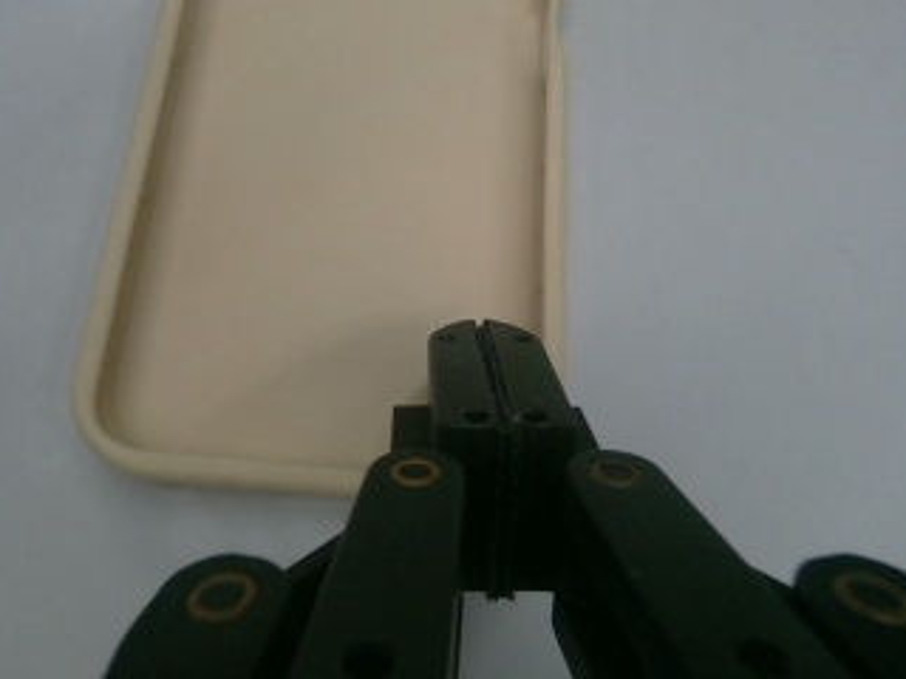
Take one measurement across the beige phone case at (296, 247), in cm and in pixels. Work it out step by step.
Real size: about 8.6 cm
Opposite edges: (106, 247), (562, 247)
Size in pixels = 562 - 106 = 456 px
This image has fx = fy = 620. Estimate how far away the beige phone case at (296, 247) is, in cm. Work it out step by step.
Depth = focal length * real size / size in pixels = 620 * 8.6 / 456 = 11.7 cm
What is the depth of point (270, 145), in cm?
12.3
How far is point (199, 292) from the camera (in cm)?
11.2
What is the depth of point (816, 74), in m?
0.148
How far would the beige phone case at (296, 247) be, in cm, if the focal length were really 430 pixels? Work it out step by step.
Depth = focal length * real size / size in pixels = 430 * 8.6 / 456 = 8.1 cm
